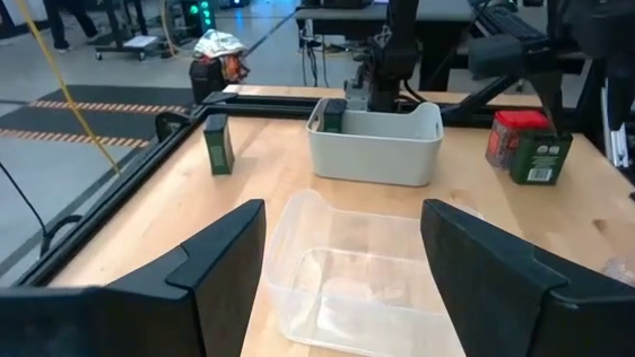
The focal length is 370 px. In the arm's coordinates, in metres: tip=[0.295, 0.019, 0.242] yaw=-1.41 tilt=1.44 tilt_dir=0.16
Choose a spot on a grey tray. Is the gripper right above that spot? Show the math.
Grey tray: pixel (376, 142)
Spot straight below the gripper: below the image
Error right in the image ≈ 0.082 m
Error up in the image ≈ 0.371 m
Image right, in the arm's axes = (cos(yaw), sin(yaw)) = (cos(-1.41), sin(-1.41)) = (0.160, -0.987)
Image up, in the arm's axes = (-sin(yaw), cos(yaw)) = (0.987, 0.160)
Move = error right × image right + error up × image up = 0.082 × (0.160, -0.987) + 0.371 × (0.987, 0.160) = (0.379, -0.022) m
Target = tip + move = (0.295, 0.019) + (0.379, -0.022) = (0.674, -0.003) m
Distance to move = √(0.379² + (-0.022)²) = 0.380 m
Lined up (within 0.02 m)? 0.380 ≥ 0.02, so no
